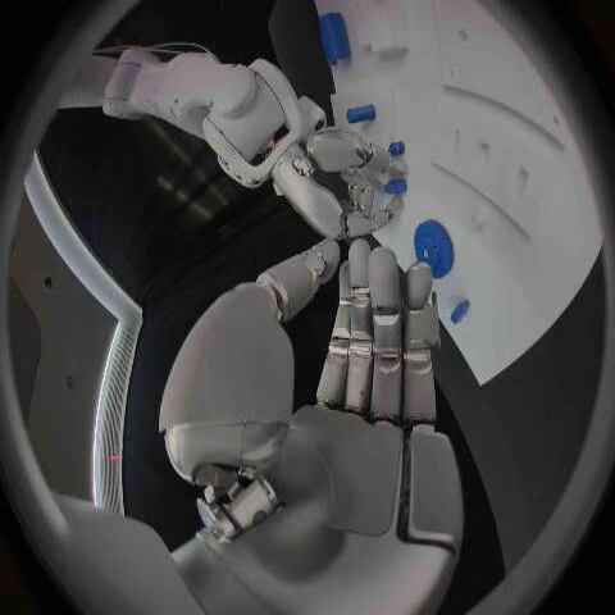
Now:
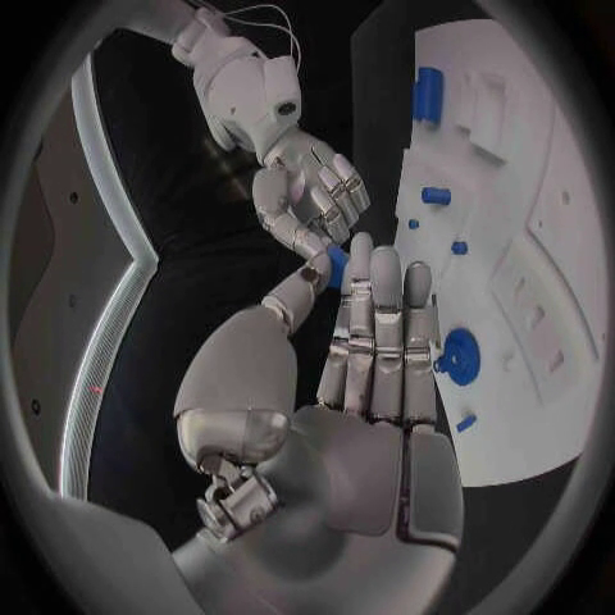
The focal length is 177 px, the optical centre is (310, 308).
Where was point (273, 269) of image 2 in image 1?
[251, 272]
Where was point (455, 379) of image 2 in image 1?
[434, 273]
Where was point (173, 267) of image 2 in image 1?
[157, 311]
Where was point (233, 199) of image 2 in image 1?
[198, 223]
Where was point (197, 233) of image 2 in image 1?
[172, 270]
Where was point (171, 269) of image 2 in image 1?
[155, 314]
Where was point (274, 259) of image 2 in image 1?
[251, 263]
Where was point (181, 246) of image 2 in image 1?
[160, 289]
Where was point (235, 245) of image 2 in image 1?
[210, 266]
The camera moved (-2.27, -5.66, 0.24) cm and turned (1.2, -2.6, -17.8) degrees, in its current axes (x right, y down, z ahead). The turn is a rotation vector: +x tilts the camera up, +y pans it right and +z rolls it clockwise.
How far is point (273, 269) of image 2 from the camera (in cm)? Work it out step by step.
Match in image 1: (251, 272)
Lens distortion: too large to triangulate
Depth: about 102.9 cm
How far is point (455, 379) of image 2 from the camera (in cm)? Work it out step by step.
Match in image 1: (434, 273)
Lens distortion: too large to triangulate
Depth: about 18.1 cm
